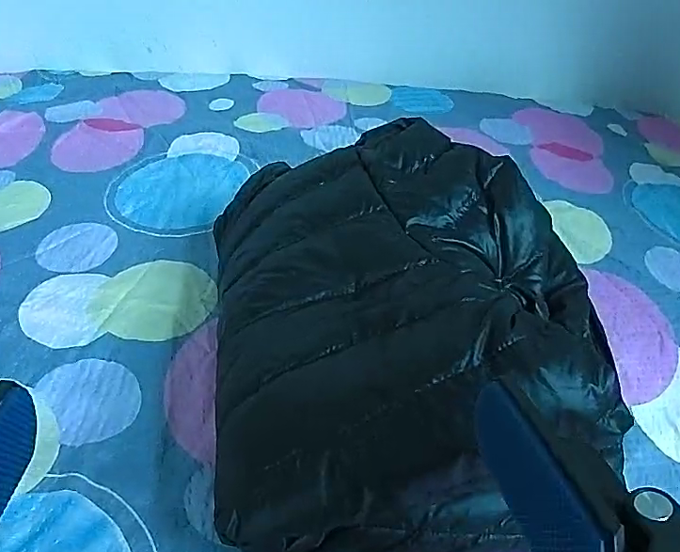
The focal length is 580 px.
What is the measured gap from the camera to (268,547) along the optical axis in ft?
0.816

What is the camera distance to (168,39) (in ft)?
2.690

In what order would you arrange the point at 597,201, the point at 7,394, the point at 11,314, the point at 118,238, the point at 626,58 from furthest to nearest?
the point at 626,58 > the point at 597,201 > the point at 118,238 > the point at 11,314 > the point at 7,394

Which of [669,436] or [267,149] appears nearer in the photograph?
[669,436]

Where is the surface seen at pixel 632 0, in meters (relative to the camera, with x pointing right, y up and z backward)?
(0.490, 0.425, -0.777)

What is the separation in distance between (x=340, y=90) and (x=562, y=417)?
2.252 feet

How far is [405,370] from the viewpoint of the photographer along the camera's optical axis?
238mm

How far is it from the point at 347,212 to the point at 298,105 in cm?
45.9

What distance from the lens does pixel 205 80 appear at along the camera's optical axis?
822 millimetres

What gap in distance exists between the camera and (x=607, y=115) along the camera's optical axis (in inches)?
33.08

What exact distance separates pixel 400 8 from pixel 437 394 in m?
0.725

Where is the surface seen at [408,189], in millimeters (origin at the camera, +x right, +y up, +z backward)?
(43, 53, -354)

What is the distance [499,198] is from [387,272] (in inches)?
4.02

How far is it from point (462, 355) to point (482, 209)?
0.483 ft

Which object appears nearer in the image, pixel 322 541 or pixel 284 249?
pixel 322 541

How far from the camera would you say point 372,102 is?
788 mm

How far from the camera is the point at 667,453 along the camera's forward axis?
35.5cm

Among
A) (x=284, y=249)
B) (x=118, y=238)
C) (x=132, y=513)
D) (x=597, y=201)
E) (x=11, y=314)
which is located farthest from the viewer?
(x=597, y=201)

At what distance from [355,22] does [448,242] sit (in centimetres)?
59.9

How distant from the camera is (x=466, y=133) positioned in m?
0.733

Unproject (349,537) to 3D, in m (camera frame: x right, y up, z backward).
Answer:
(0.007, -0.117, -0.241)

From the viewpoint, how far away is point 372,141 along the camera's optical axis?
0.385 metres

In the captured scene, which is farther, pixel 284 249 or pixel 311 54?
pixel 311 54
